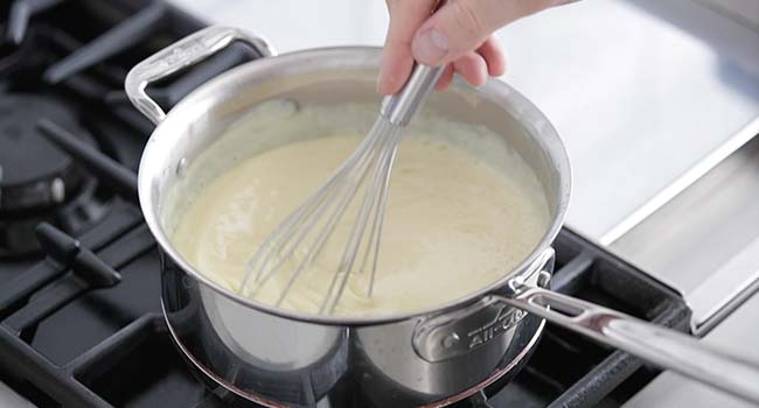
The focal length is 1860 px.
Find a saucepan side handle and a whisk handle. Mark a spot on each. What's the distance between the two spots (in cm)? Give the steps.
Saucepan side handle: at (183, 60), depth ~ 96.2 cm
Whisk handle: at (411, 95), depth ~ 89.2 cm
Gap in the image plane ~ 11.9 cm
Depth gap = 96.2 - 89.2 = 7.0 cm
Total distance = sqrt(gap in the image plane**2 + depth gap**2) = sqrt(11.9**2 + 7.0**2) = 13.8 cm
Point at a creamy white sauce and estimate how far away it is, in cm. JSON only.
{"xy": [423, 222], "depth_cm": 97.5}
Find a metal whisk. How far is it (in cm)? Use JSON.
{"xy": [340, 197], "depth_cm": 98.0}
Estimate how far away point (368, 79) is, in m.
0.99
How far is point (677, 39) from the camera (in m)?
1.17
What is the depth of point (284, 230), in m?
0.96
